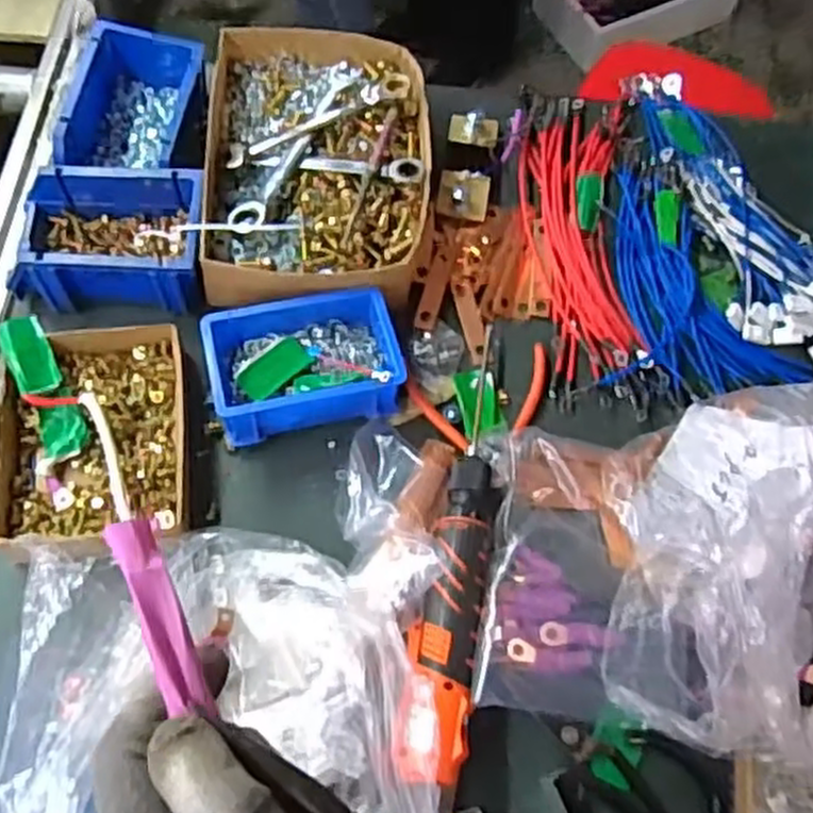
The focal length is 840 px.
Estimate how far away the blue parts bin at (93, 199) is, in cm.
70.8
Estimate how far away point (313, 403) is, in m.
0.65
